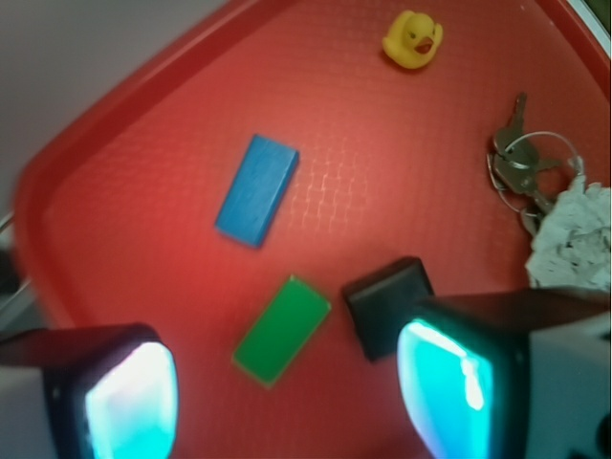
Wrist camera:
The picture puts the surface at [120, 176] at a depth of 20 cm.
The straight-line distance between the surface at [291, 98] and the surface at [256, 22] is 6 cm.
Relative to the camera, the surface at [38, 226] sits at a depth of 20 cm.
The distance between the lens and the surface at [225, 290] is 20 cm.
The estimated depth of the surface at [291, 98] from the camera is 20 cm.
From the surface at [319, 248] to the surface at [38, 226] it is 19 cm.
The distance from the camera to the surface at [256, 22] comes out to 20 cm.
Along the camera's viewing axis, the surface at [319, 248] is 19 cm out.
